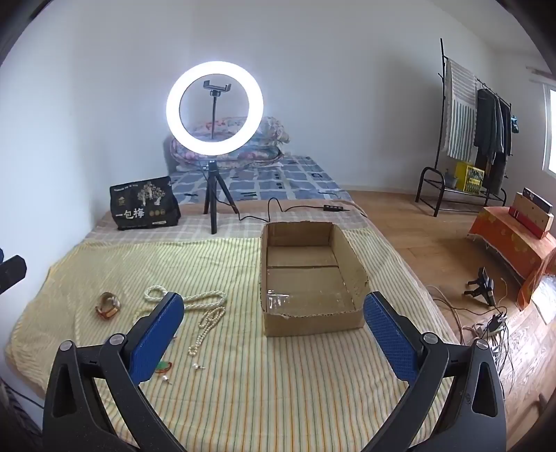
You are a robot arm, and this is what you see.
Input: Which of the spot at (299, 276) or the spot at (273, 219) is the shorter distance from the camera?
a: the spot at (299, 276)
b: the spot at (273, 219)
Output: a
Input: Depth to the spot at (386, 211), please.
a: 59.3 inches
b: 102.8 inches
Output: a
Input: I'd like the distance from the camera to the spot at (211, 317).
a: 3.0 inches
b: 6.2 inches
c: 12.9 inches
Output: c
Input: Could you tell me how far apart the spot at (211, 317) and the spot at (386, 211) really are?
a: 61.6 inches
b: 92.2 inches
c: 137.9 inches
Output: a
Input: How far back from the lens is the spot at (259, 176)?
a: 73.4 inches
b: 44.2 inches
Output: b
